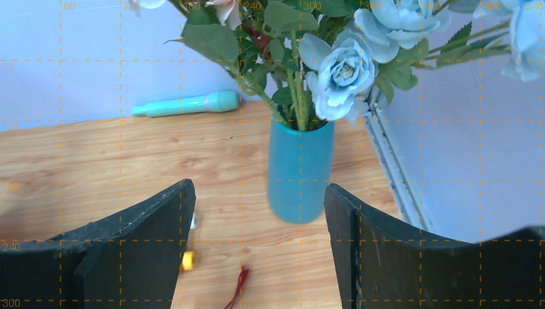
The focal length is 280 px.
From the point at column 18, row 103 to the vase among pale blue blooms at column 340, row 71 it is 70.2 centimeters.
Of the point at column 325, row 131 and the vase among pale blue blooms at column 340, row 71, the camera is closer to the vase among pale blue blooms at column 340, row 71.
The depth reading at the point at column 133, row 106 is 61.7 centimeters.
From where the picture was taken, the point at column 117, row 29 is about 48.0 centimeters away.
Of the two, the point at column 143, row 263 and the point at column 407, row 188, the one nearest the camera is the point at column 143, row 263.
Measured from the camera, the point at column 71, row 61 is 51.9 centimeters away.
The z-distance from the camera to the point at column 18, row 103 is 58.1 centimeters.
